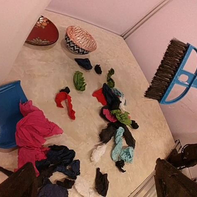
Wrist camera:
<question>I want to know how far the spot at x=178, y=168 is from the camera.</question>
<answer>Approximately 52.9cm.</answer>
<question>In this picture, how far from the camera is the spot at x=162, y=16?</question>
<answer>Approximately 72.3cm.</answer>
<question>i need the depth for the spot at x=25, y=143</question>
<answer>Approximately 22.5cm.</answer>
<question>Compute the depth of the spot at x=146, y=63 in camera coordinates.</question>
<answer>Approximately 84.3cm.</answer>
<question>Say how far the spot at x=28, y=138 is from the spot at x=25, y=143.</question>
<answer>Approximately 1.0cm.</answer>
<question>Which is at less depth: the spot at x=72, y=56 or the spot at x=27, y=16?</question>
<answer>The spot at x=27, y=16.</answer>
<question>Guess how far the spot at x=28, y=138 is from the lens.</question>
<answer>Approximately 23.1cm.</answer>
